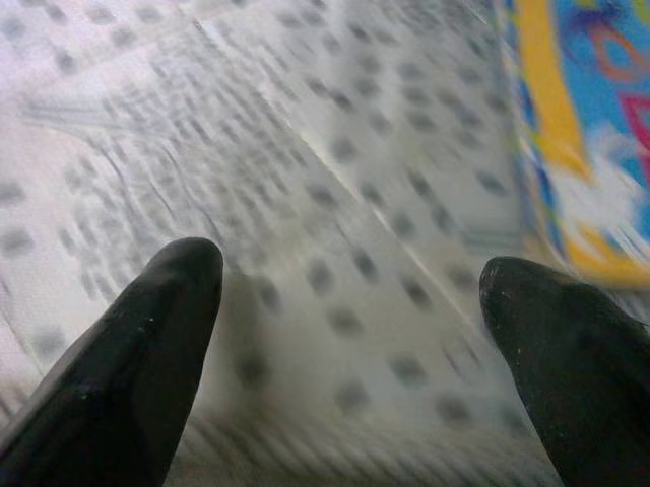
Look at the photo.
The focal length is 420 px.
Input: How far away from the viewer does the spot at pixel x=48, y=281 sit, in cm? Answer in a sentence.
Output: The camera is separated from the spot at pixel x=48, y=281 by 10.8 cm.
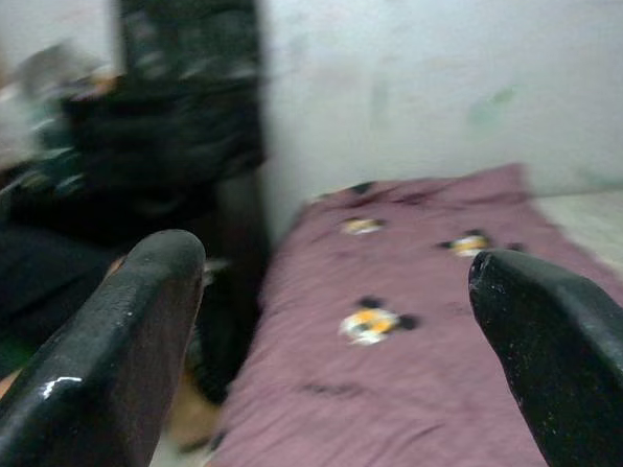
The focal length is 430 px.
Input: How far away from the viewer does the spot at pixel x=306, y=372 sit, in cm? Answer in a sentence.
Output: The camera is separated from the spot at pixel x=306, y=372 by 68.9 cm.
